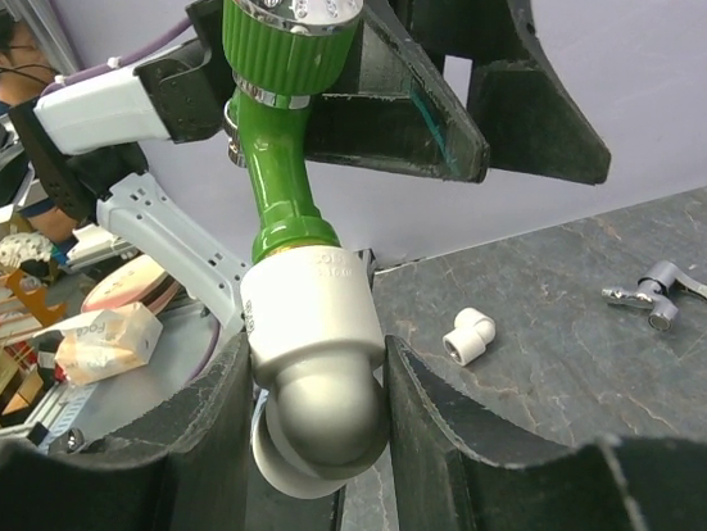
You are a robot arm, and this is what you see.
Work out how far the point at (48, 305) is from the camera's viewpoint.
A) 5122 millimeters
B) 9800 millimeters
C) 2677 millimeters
C)
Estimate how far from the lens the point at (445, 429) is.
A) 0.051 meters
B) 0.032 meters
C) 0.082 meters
C)
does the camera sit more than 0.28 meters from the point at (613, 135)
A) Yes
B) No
A)
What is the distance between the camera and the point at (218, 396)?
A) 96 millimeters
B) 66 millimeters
A)
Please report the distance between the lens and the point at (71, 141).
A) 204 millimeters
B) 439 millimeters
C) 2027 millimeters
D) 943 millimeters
B)
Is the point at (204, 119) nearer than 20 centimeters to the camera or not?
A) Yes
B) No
B)
